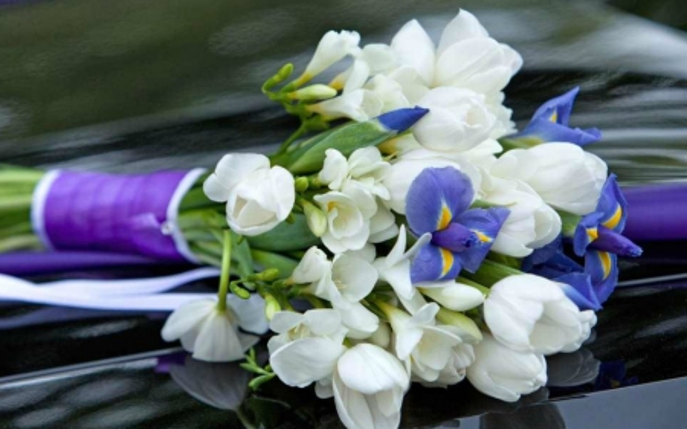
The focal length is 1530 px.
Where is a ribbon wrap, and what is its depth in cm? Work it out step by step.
Position in the image: (113, 212)
Endpoints: (32, 208), (176, 216)
Size in pixels = sqrt((176 - 32)^2 + (216 - 208)^2) = 144 px
Actual size ≈ 9.1 cm
Depth = focal length * actual size / size in pixels = 1530 * 9.1 / 144 = 96.7 cm
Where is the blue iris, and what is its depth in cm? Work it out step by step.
Position in the image: (593, 249)
Endpoints: (565, 290), (623, 197)
Size in pixels = sqrt((623 - 565)^2 + (290 - 197)^2) = 110 px
Actual size ≈ 6.0 cm
Depth = focal length * actual size / size in pixels = 1530 * 6.0 / 110 = 83.5 cm
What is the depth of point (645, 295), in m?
0.952
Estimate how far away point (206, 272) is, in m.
0.967
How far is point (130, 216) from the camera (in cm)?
96.1
